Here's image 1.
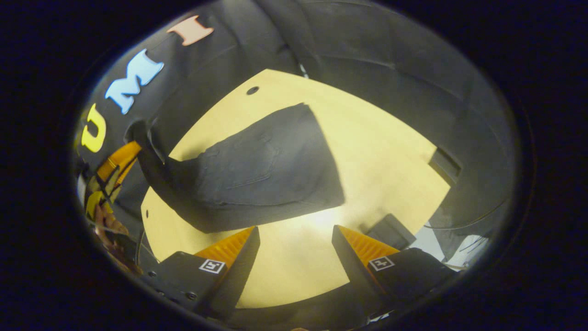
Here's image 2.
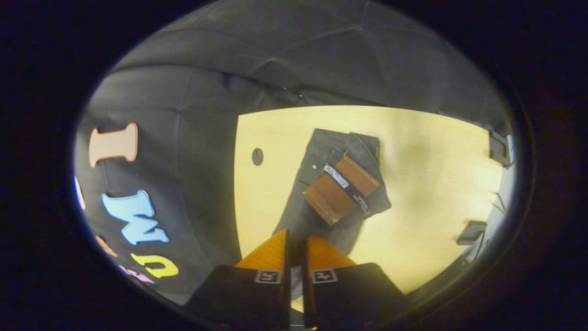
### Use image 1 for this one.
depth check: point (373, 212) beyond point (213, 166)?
No.

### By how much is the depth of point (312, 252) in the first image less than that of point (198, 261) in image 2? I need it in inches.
10.6 in.

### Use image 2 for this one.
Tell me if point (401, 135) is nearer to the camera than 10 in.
Yes.

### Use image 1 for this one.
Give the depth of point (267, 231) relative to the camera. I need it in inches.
~9.5 in.

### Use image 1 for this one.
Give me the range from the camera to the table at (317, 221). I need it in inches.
~9.0 in.

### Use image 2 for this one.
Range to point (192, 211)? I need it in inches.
~18.6 in.

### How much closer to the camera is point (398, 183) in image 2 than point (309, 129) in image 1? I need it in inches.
4.4 in.

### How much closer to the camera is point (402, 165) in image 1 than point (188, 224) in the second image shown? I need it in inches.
9.1 in.

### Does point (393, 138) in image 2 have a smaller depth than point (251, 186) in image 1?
Yes.

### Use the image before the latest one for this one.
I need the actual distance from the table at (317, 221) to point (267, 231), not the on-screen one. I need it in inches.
~3.7 in.

